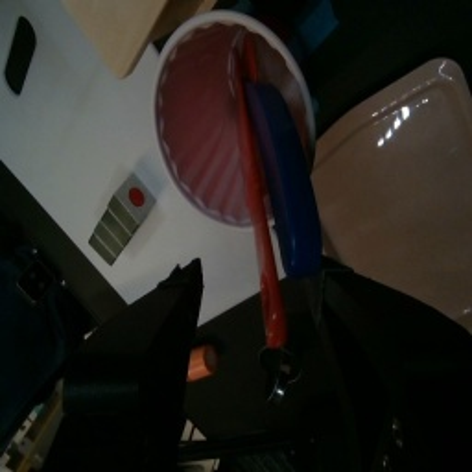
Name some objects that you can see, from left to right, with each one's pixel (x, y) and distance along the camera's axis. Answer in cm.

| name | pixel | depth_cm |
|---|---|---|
| wooden board | [118, 30] | 15.0 |
| gray block with red dot | [131, 201] | 30.9 |
| pink ribbed cup | [194, 102] | 20.2 |
| orange cylinder | [203, 360] | 41.3 |
| beige plastic tray | [391, 179] | 24.5 |

